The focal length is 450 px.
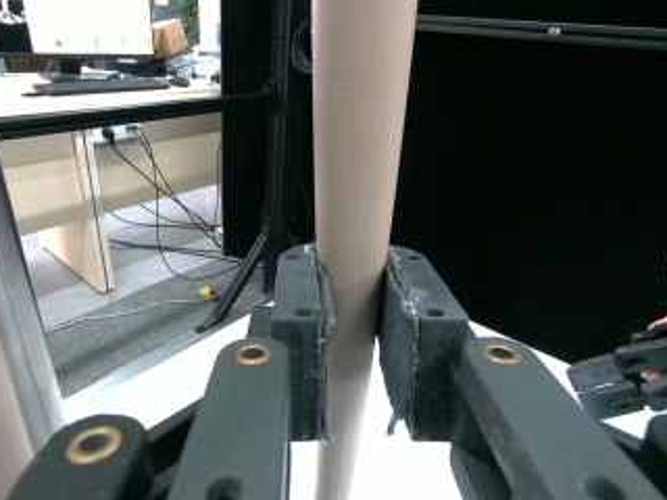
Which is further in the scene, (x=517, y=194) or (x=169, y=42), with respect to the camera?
(x=169, y=42)

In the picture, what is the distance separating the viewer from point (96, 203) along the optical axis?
1.59 meters

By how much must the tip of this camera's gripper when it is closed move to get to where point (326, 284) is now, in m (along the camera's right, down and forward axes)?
(-0.006, -0.001, -0.023)

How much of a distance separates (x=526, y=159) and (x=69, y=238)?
169.8 cm

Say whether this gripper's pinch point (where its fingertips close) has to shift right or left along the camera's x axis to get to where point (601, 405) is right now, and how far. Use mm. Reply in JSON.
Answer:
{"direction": "right", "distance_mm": 206}

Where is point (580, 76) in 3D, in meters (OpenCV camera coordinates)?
(0.550, -0.388, 1.030)

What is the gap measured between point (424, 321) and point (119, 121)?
1161mm

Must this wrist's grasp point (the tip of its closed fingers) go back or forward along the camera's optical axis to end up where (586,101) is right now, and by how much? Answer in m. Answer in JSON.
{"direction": "forward", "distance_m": 0.922}

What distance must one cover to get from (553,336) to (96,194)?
1.54 metres

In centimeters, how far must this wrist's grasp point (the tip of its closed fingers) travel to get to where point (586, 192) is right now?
114.7

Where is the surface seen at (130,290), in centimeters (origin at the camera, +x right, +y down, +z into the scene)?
(-82.4, 16.5, 179.2)

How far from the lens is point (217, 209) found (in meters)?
2.10

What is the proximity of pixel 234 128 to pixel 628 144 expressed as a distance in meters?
1.10

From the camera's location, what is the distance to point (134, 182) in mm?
1692

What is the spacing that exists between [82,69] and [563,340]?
197.1 centimetres

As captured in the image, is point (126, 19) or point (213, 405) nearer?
point (213, 405)

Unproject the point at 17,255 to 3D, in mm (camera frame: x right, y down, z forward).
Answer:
(-76, 1, 105)

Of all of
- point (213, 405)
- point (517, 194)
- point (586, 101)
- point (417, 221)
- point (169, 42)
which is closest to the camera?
point (213, 405)

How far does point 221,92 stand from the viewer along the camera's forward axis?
1.36m

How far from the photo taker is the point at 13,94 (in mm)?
1349

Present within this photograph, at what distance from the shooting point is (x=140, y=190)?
1.73 metres

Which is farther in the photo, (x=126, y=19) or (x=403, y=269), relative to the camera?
(x=126, y=19)

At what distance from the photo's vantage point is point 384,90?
0.07 meters

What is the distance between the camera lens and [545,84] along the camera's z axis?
1.08 m

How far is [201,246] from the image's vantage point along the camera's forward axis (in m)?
2.15

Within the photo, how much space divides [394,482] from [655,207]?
36.77 inches

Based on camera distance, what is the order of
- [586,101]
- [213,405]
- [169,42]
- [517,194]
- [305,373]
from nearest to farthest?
1. [213,405]
2. [305,373]
3. [586,101]
4. [517,194]
5. [169,42]
